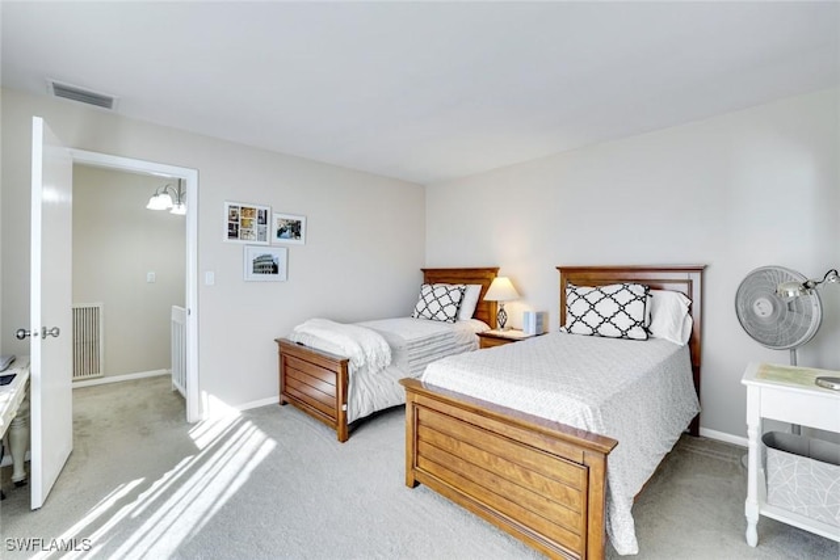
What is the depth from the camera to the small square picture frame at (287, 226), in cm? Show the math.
Opposite edges: (273, 228), (305, 228)
Actual size across the line of sight ≈ 30.9 cm
Size in pixels = 305 − 273 = 32 px
Focal length ≈ 380 px
Depth = focal length × actual size ÷ size in pixels = 380 × 30.9 ÷ 32 = 366.9 cm
